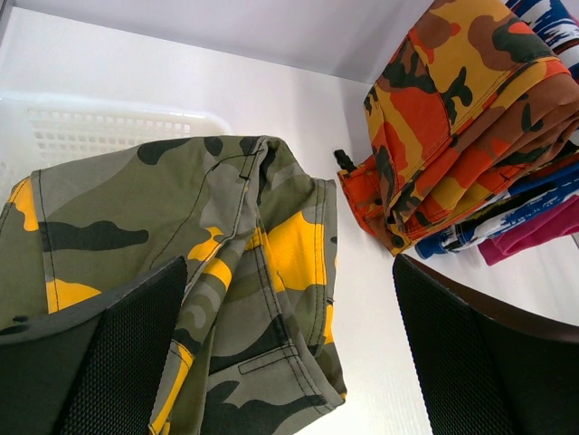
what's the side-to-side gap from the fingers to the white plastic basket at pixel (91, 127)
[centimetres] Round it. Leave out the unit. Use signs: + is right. -22
